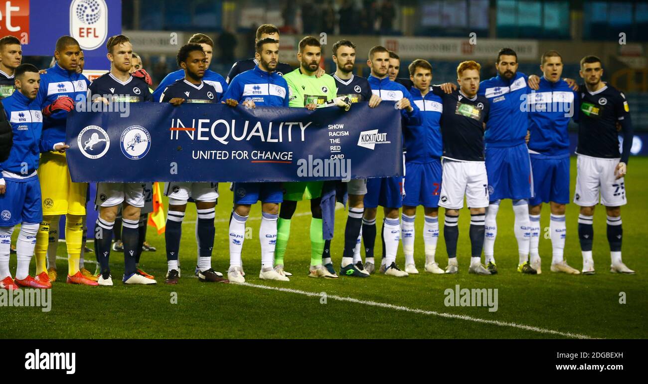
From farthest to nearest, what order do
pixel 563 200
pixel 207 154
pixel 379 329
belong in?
pixel 563 200, pixel 207 154, pixel 379 329

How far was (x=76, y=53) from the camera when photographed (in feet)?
48.5

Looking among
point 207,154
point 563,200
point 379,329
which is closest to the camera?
point 379,329

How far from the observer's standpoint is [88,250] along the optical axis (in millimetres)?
19766

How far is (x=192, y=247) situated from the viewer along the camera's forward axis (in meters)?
20.3

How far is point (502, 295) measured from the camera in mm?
14812

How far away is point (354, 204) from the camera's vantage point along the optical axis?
1648 cm

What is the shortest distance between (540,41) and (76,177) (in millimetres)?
50583

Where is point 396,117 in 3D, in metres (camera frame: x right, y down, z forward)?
(0.69, -0.71, 15.98)

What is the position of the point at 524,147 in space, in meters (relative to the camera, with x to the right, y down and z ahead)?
(2.12, -0.47, 17.64)

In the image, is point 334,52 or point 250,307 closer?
point 250,307

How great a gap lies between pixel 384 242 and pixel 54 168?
13.5 ft

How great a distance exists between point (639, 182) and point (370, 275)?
2287cm

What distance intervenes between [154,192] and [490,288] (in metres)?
4.99

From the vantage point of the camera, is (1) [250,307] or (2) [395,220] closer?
(1) [250,307]

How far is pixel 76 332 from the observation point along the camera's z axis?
37.2ft

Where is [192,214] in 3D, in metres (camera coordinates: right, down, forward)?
(-2.14, 0.37, 27.16)

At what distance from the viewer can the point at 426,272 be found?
17.3 metres

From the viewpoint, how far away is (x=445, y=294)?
14680mm

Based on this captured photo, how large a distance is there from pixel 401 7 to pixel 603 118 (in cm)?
4737

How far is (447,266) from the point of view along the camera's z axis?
18.0 metres

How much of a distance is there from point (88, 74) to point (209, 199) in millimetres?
5595

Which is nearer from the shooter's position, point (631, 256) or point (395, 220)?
point (395, 220)
